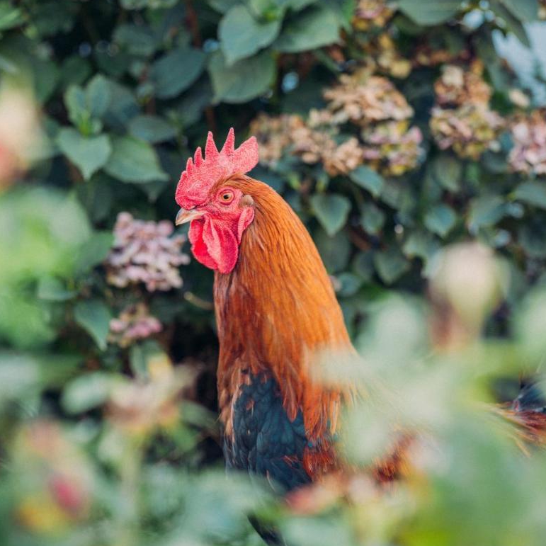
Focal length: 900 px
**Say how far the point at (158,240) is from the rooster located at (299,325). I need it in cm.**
Just about 35.8 cm.

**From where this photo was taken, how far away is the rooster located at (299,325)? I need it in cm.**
I'd say 69.1 cm.

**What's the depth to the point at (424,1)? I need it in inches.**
The depth is 40.1 in.

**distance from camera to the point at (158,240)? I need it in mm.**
Roughly 1010 mm from the viewpoint.

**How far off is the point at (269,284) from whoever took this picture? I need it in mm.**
I'd say 697 mm.

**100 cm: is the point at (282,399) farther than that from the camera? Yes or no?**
no

